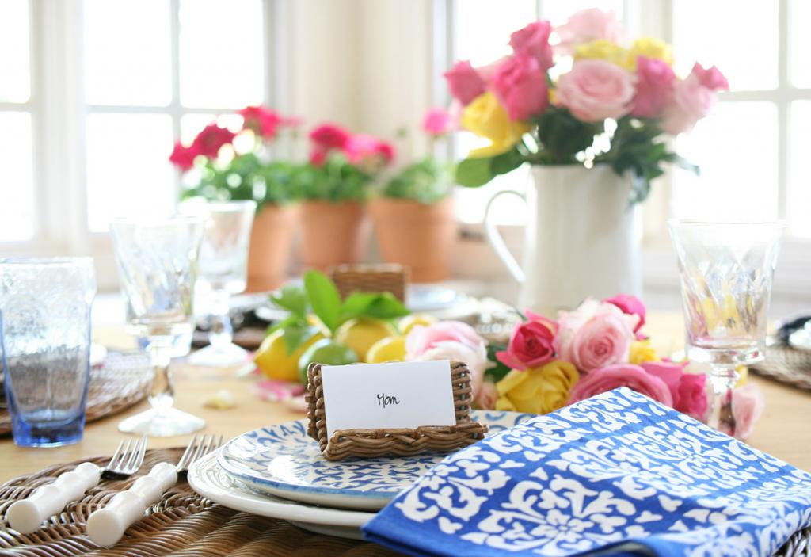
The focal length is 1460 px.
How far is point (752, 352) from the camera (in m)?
1.075
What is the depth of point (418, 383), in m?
0.987
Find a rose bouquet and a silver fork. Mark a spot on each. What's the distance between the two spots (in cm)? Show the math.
Rose bouquet: at (599, 364), depth ≈ 112.7 cm
Silver fork: at (74, 486), depth ≈ 96.9 cm
Difference in the image plane ≈ 37.6 cm
Depth difference = 112.7 - 96.9 = 15.8 cm
Straight-line distance = √(difference in the image plane² + depth difference²) = √(37.6² + 15.8²) = 40.8 cm
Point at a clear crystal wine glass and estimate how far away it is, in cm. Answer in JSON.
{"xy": [159, 307], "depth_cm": 123.8}
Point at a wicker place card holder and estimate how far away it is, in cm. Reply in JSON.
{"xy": [394, 436], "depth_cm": 96.8}
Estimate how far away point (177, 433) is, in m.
1.209
